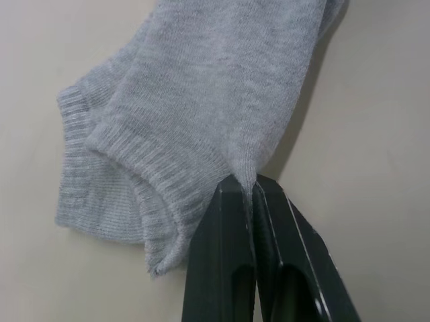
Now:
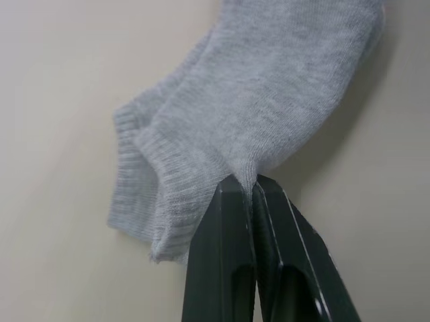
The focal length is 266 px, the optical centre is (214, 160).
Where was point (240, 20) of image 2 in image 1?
out of view
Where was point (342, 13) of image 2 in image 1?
out of view
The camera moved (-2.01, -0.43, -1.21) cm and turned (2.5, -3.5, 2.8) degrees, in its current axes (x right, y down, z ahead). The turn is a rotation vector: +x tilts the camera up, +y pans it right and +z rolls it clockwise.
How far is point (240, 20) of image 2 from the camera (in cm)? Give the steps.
Same point in image 1: out of view, so can't triangulate
Depth ≈ 11.6 cm
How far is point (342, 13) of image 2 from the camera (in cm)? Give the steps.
Same point in image 1: out of view, so can't triangulate
Depth ≈ 10.3 cm
